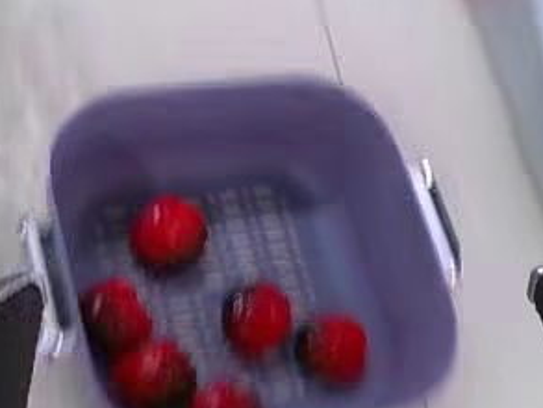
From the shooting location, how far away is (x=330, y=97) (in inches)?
12.11

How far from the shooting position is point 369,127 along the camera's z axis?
30.8 cm

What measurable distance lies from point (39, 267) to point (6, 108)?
4.23 inches

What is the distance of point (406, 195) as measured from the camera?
0.982 feet

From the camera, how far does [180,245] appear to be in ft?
0.987

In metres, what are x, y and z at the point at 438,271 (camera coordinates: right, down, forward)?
(0.064, 0.026, 0.284)

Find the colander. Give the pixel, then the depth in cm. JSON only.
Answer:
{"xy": [256, 255], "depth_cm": 32.7}

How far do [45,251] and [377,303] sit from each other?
0.147 m

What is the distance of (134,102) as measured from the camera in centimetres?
27.8

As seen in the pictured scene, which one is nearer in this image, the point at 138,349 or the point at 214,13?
the point at 138,349

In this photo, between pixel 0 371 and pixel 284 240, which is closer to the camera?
pixel 0 371

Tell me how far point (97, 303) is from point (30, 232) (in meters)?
0.039

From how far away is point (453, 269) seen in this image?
28.2 centimetres

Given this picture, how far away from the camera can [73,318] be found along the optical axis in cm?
23.3

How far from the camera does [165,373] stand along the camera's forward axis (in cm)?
26.6

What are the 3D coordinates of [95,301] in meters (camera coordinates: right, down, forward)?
(-0.067, 0.037, 0.271)

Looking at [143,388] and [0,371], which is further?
[143,388]

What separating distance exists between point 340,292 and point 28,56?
0.593 ft
